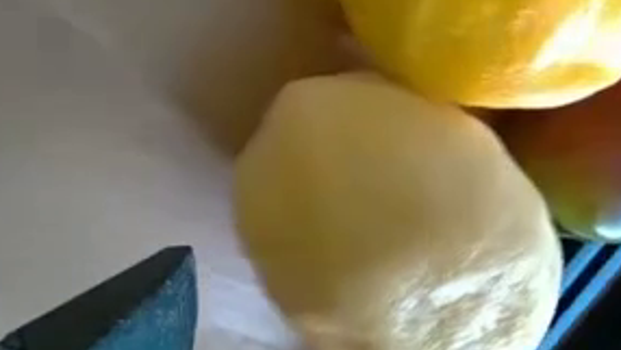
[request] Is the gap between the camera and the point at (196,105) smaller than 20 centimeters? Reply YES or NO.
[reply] YES
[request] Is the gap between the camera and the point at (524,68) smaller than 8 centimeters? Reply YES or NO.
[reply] NO
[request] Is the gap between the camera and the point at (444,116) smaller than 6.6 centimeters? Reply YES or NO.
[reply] NO
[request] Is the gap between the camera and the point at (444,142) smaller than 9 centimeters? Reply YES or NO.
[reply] NO
